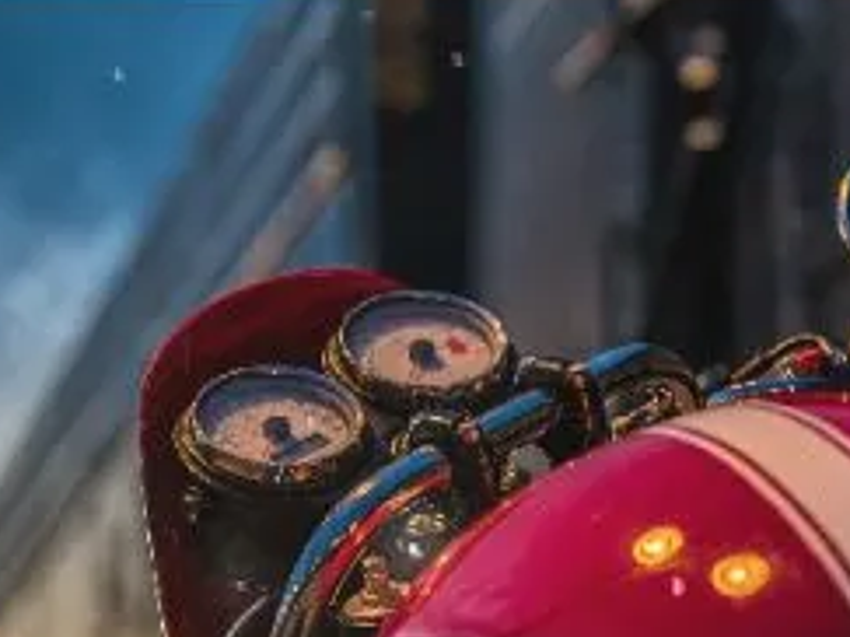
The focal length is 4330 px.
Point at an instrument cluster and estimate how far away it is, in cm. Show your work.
Location: (330, 446)
Opposite edges: (208, 568), (473, 306)
Size in pixels = sqrt((473 - 208)**2 + (568 - 306)**2) = 373 px
True size ~ 21.8 cm
Depth = focal length * true size / size in pixels = 4330 * 21.8 / 373 = 253.1 cm
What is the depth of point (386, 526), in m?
2.36
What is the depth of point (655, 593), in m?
1.99
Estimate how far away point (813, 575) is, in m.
1.97
